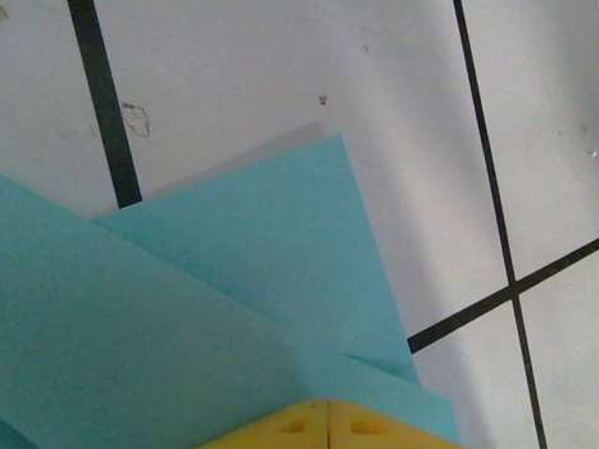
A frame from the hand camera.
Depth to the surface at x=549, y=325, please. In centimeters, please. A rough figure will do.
around 15 cm

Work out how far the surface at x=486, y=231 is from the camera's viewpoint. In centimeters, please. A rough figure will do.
around 14 cm

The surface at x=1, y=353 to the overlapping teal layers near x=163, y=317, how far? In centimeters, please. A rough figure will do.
around 2 cm

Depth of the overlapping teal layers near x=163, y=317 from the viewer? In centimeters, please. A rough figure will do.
around 8 cm

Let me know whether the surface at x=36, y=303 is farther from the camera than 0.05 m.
yes

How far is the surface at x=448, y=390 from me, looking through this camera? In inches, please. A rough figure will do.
around 5 in

